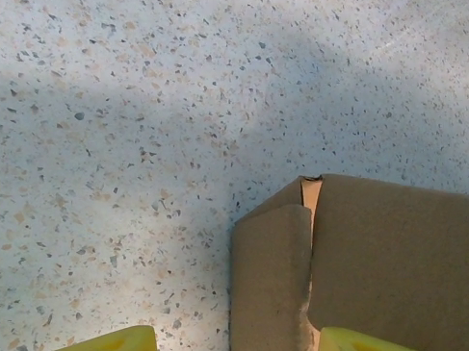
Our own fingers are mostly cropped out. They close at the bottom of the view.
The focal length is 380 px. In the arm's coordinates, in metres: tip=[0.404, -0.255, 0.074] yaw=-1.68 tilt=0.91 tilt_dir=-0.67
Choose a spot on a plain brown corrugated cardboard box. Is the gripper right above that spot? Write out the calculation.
Plain brown corrugated cardboard box: pixel (429, 271)
Where the gripper would land: (147, 332)
Offset right in the picture ≈ 0.035 m
Offset up in the picture ≈ 0.018 m
Picture right, in the arm's axes = (cos(yaw), sin(yaw)) = (cos(-1.68), sin(-1.68)) = (-0.109, -0.994)
Picture up, in the arm's axes = (-sin(yaw), cos(yaw)) = (0.994, -0.109)
Move = offset right · picture right + offset up · picture up = 0.035 · (-0.109, -0.994) + 0.018 · (0.994, -0.109) = (0.014, -0.037) m
Target = tip + move = (0.404, -0.255) + (0.014, -0.037) = (0.418, -0.292) m
Distance to move = √(0.014² + (-0.037)²) = 0.040 m
Lined up (within 0.02 m)? 0.040 ≥ 0.02, so no
